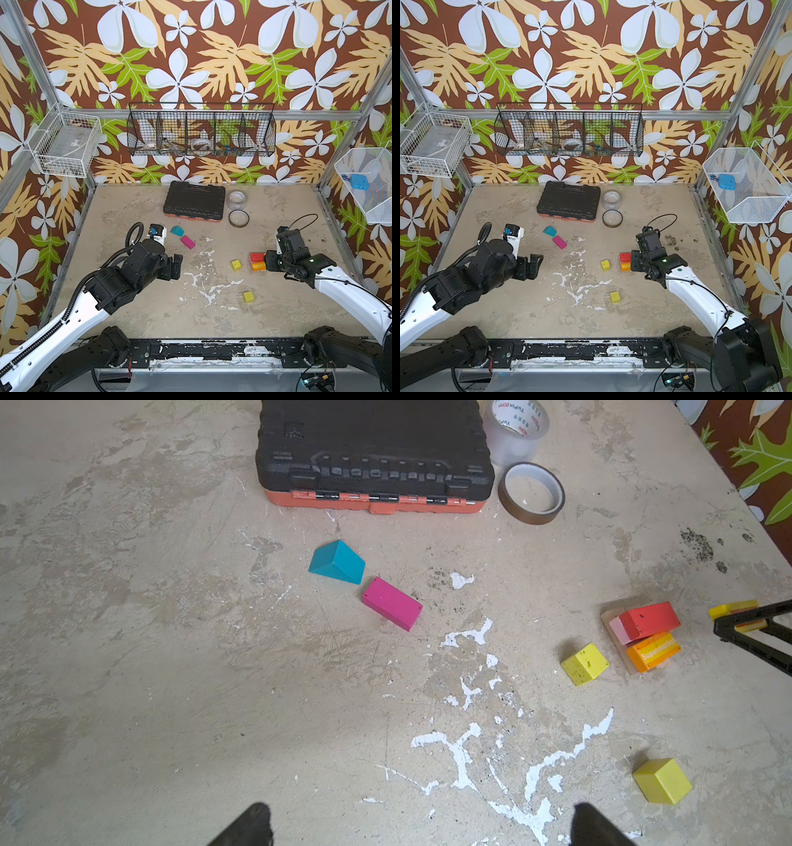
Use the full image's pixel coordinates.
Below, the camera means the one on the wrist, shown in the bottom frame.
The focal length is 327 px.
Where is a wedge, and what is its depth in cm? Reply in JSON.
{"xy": [336, 561], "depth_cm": 34.1}
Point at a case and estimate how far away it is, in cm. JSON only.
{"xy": [370, 431], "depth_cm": 37.1}
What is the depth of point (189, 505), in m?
0.36
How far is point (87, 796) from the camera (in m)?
0.26
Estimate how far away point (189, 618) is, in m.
0.32
